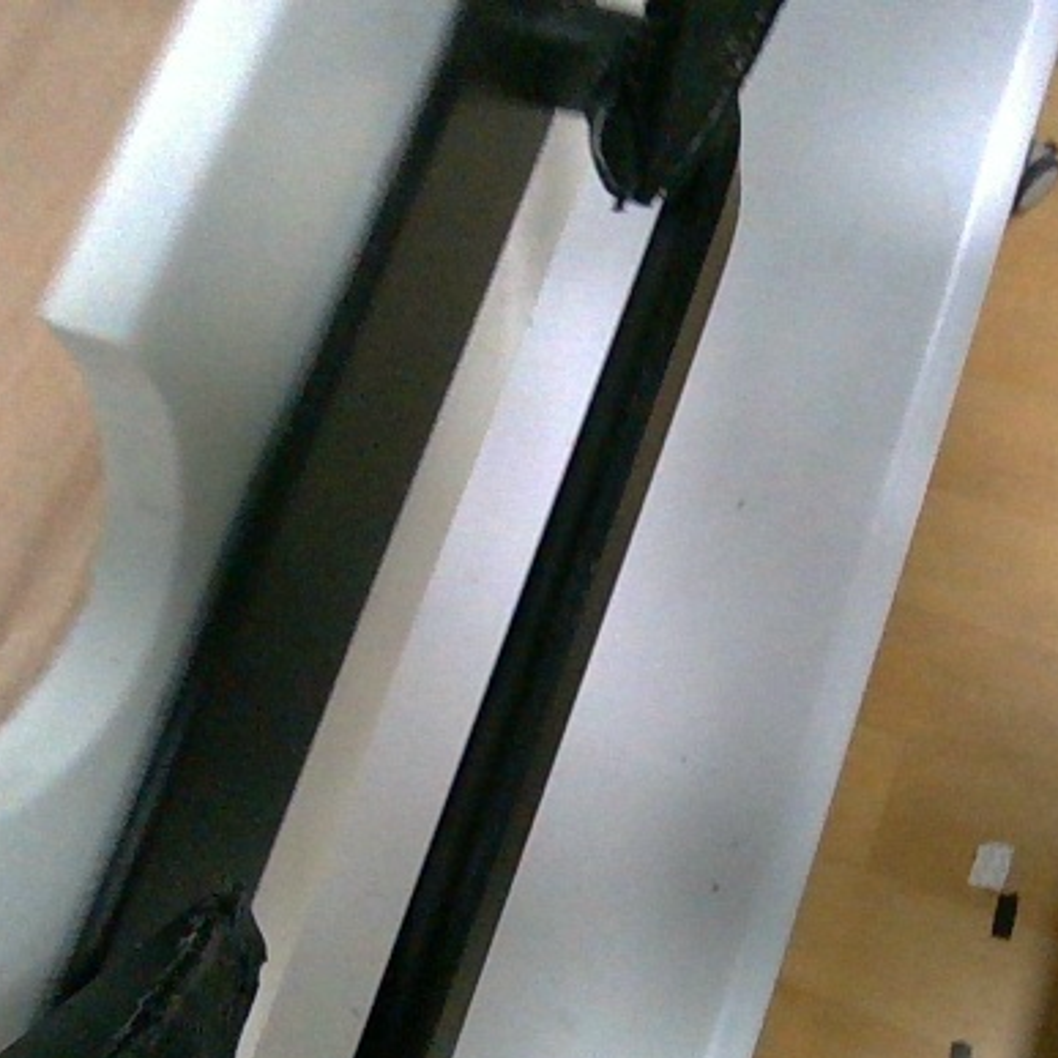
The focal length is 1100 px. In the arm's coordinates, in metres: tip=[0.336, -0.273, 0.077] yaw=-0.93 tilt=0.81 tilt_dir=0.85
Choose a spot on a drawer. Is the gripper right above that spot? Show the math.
Drawer: at (266, 192)
Where the gripper would land: (751, 945)
Offset right in the picture ≈ -0.031 m
Offset up in the picture ≈ 0.058 m
Picture right, in the arm's axes = (cos(yaw), sin(yaw)) = (cos(-0.93), sin(-0.93)) = (0.598, -0.802)
Picture up, in the arm's axes = (-sin(yaw), cos(yaw)) = (0.802, 0.598)
Move = offset right · picture right + offset up · picture up = -0.031 · (0.598, -0.802) + 0.058 · (0.802, 0.598) = (0.028, 0.060) m
Goal = tip + move = (0.336, -0.273) + (0.028, 0.060) = (0.364, -0.213) m
Distance to move = √(0.028² + 0.060²) = 0.066 m
Lined up (within 0.02 m)? 0.066 ≥ 0.02, so no
